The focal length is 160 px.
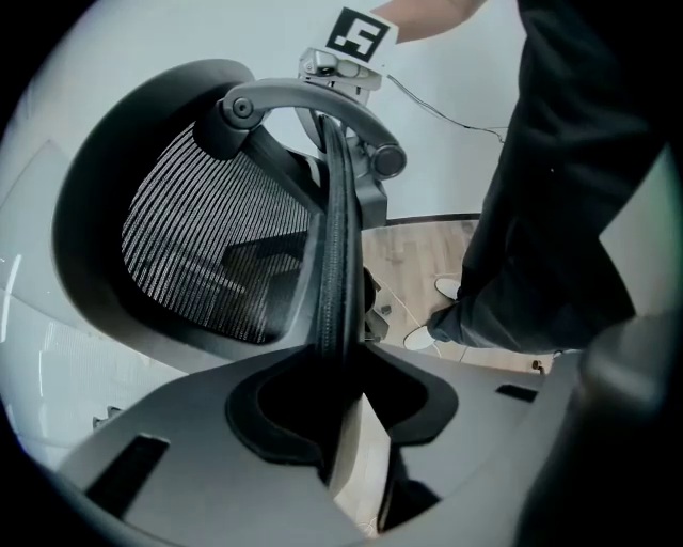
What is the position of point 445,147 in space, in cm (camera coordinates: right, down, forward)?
(66.6, -79.9, 77.0)

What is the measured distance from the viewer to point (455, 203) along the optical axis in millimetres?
1070

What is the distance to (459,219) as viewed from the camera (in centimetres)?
113.6

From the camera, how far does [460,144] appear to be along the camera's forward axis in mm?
725

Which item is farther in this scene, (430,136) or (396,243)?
(396,243)

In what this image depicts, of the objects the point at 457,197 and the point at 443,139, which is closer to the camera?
the point at 443,139

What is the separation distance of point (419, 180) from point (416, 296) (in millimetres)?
820

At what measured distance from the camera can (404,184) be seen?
1.026m

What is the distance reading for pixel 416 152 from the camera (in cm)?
83.4

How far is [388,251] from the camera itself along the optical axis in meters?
1.212

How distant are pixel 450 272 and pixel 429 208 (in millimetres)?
541

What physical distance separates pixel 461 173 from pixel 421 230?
526 mm

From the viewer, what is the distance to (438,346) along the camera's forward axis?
2.797 ft

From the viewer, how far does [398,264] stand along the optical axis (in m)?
1.150

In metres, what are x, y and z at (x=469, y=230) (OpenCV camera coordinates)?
(1.028, -0.342, 1.078)

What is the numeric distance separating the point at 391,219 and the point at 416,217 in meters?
0.217

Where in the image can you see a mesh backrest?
(203,247)
